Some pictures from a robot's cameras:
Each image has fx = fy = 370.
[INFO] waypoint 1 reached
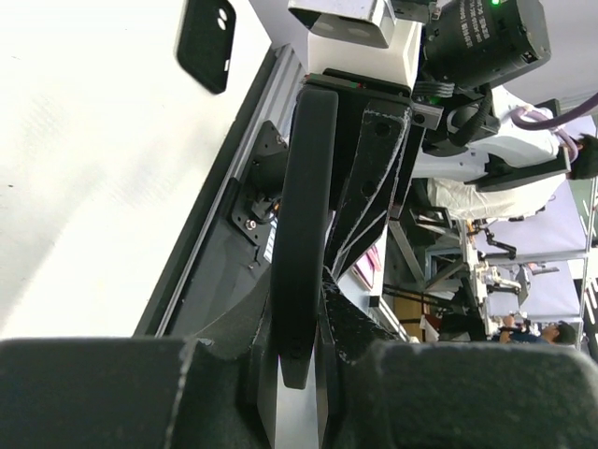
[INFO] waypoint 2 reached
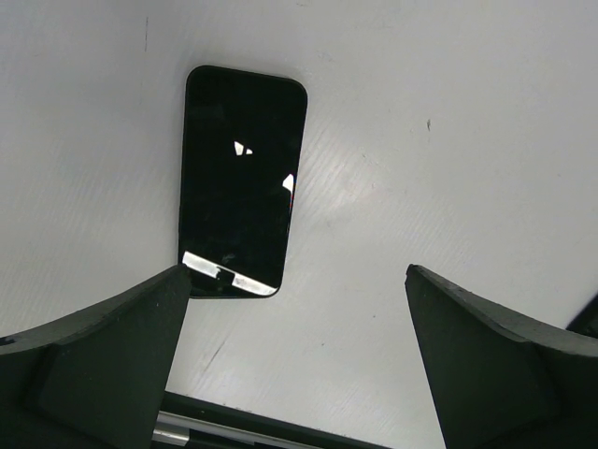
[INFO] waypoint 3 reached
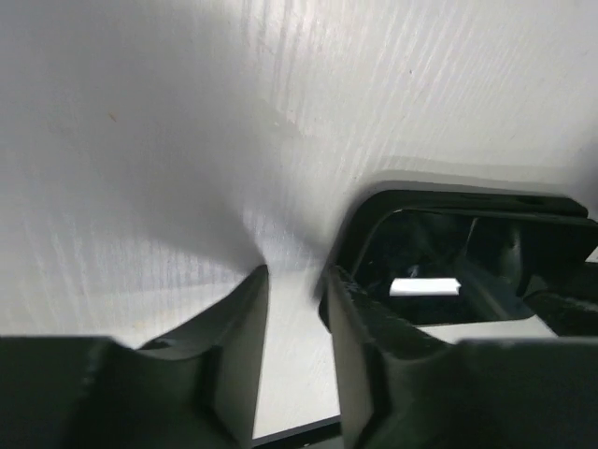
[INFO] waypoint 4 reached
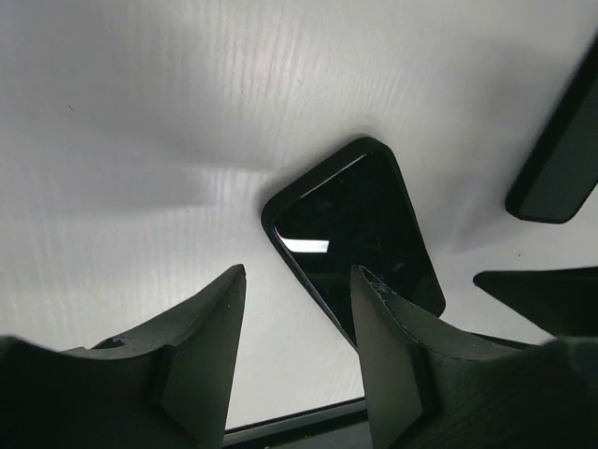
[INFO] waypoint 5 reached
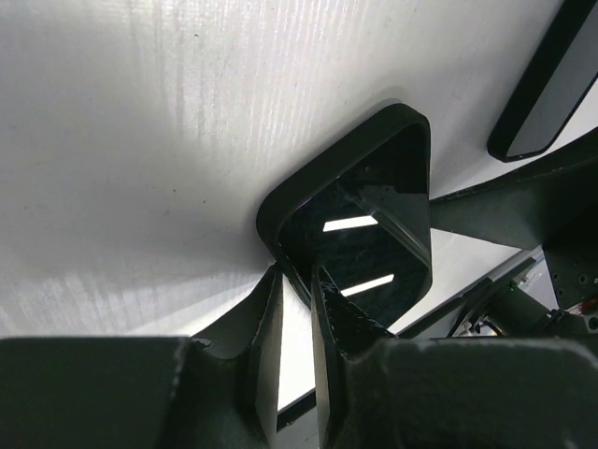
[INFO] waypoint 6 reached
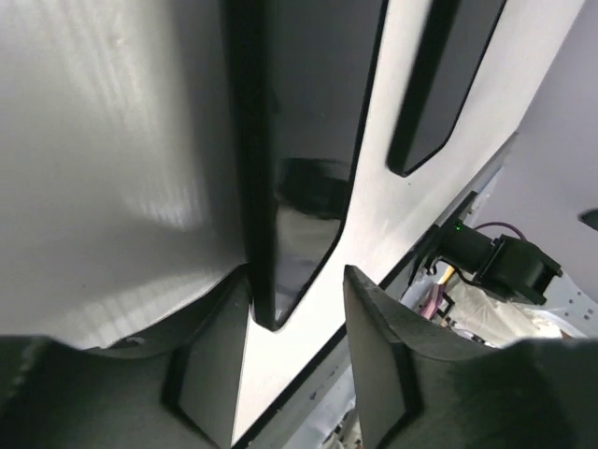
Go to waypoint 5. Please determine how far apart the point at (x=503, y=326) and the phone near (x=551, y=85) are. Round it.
0.40 metres
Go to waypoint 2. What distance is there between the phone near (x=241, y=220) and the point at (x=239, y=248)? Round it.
0.02 metres
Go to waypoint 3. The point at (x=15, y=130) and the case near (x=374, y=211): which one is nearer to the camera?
The point at (x=15, y=130)
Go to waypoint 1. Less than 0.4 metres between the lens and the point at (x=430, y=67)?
Yep
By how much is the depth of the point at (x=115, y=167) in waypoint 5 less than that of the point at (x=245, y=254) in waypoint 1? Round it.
0.40 metres
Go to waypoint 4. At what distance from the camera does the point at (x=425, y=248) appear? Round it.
0.23 metres
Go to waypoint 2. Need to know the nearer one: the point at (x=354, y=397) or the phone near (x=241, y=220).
The phone near (x=241, y=220)
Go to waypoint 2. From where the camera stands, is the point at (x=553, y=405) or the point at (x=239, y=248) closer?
The point at (x=553, y=405)
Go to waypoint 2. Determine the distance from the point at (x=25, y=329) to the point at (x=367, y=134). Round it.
0.26 metres
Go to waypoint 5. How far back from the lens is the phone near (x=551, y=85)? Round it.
0.18 metres
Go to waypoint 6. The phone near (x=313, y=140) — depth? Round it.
0.13 metres
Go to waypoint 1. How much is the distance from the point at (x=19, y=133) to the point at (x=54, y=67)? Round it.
0.07 metres
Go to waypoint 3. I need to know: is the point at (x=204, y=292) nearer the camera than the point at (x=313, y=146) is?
Nope
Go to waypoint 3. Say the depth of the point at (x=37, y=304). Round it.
0.12 metres
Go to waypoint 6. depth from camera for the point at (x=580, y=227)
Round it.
0.73 metres
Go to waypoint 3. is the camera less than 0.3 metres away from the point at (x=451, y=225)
Yep
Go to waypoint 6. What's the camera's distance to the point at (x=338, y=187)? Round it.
0.17 metres
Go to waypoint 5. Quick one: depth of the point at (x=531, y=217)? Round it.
0.18 metres
